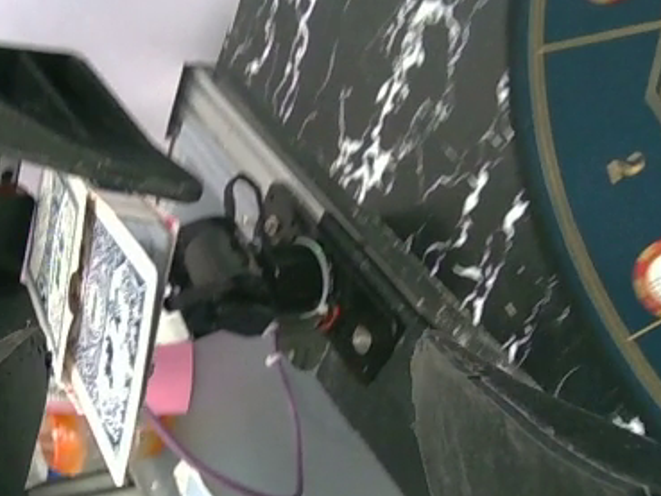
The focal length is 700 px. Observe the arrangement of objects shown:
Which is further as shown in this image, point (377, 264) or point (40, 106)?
point (377, 264)

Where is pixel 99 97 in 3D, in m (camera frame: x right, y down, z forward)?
(-0.080, -0.052, 0.235)

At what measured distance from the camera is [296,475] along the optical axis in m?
0.658

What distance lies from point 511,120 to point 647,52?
0.087 metres

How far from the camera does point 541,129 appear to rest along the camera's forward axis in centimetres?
42.6

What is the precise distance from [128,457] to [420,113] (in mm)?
381

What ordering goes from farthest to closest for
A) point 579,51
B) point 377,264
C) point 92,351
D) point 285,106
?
point 285,106
point 377,264
point 579,51
point 92,351

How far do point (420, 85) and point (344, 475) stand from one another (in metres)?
0.326

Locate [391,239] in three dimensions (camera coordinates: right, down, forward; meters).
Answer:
(0.044, -0.007, 0.539)

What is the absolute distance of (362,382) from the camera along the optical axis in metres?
0.569

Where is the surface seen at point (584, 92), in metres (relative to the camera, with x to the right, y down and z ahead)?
(0.137, -0.085, 0.404)

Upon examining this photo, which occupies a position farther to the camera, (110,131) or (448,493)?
(110,131)

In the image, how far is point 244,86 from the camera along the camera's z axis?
0.686 meters

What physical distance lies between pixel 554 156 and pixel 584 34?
67 mm

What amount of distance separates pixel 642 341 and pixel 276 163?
36.2 centimetres

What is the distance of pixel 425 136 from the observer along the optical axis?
0.504m

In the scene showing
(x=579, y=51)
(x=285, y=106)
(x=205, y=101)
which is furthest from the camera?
(x=205, y=101)

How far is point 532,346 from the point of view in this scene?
44.7cm

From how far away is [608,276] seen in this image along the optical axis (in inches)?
15.78

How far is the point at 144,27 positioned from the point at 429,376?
65.8 centimetres

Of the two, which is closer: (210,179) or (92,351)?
(92,351)

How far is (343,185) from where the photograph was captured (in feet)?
1.898

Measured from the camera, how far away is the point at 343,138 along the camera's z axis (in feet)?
1.886
